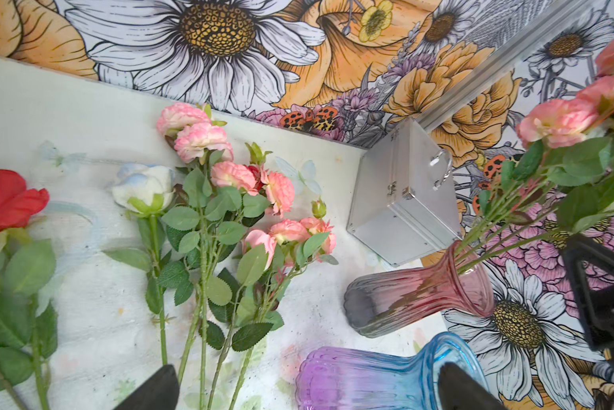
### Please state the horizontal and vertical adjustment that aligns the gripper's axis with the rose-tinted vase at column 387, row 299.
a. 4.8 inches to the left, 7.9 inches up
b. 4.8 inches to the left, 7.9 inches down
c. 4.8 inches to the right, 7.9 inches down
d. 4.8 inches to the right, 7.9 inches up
c

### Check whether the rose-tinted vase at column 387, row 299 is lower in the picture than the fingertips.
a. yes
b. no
b

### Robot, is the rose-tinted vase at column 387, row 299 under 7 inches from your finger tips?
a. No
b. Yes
a

